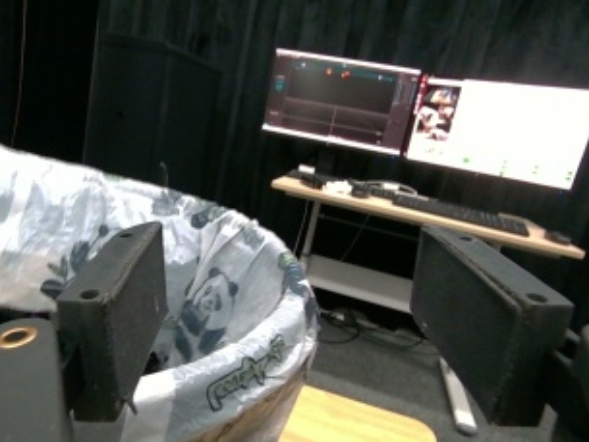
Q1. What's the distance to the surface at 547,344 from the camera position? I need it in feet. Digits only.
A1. 0.2

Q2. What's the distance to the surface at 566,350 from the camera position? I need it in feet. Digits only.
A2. 0.2

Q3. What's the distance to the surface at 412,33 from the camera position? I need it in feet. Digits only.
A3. 6.2

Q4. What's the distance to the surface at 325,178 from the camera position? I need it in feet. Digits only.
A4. 5.4

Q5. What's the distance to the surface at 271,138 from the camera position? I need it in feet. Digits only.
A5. 6.9

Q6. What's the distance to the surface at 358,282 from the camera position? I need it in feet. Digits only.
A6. 6.2

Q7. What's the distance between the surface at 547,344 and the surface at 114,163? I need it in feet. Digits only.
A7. 5.6

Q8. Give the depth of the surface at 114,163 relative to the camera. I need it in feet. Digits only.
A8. 5.2

